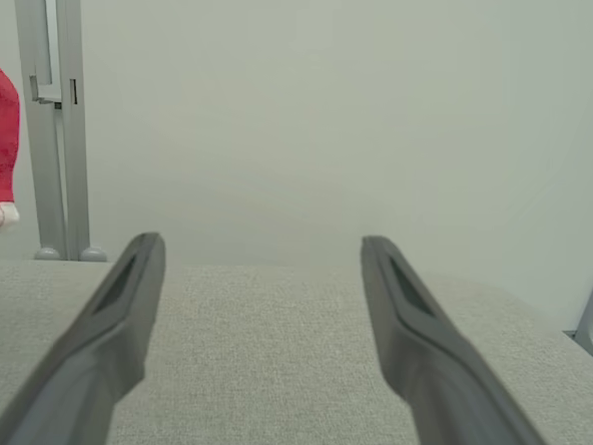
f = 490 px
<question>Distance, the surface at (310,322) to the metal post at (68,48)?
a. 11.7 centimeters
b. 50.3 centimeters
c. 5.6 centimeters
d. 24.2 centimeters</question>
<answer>b. 50.3 centimeters</answer>
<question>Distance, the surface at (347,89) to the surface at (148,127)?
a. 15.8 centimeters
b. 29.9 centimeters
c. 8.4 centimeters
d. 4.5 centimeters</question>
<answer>b. 29.9 centimeters</answer>
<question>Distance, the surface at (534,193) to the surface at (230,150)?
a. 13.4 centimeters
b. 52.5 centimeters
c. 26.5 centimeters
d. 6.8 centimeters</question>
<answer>b. 52.5 centimeters</answer>
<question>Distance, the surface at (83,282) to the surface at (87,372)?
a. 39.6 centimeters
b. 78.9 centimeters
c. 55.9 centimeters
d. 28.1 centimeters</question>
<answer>a. 39.6 centimeters</answer>
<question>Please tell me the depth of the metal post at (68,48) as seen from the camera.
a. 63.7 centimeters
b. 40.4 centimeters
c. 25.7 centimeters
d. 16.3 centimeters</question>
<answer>a. 63.7 centimeters</answer>
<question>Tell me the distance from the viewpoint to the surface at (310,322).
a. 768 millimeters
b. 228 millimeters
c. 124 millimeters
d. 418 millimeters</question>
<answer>d. 418 millimeters</answer>
